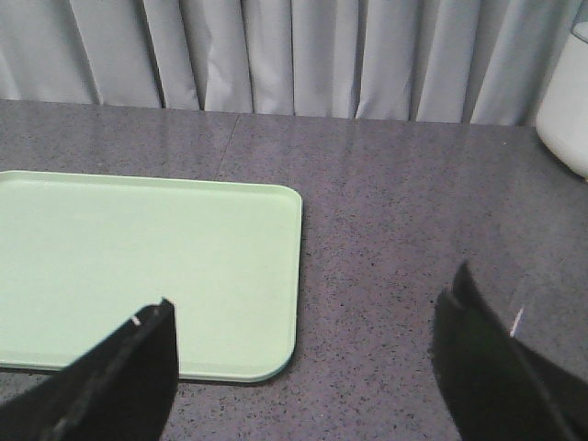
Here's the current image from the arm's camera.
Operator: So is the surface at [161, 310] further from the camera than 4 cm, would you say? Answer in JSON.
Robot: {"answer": true}
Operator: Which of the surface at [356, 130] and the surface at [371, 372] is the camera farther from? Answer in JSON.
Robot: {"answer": "surface at [356, 130]"}
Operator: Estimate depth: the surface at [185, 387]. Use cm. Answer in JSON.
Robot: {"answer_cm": 33.2}
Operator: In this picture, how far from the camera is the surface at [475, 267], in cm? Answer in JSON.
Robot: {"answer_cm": 45.0}
